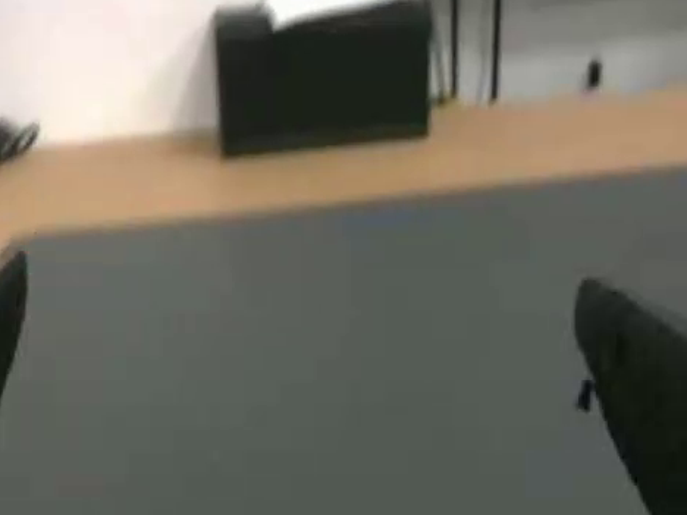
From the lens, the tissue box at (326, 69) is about 67.2 cm away.
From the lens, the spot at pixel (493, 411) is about 31.4 cm away.
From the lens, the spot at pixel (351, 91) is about 68.2 cm away.
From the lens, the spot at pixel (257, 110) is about 67.0 cm away.
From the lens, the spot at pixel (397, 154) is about 65.2 cm away.
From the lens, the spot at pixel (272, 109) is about 67.2 cm away.
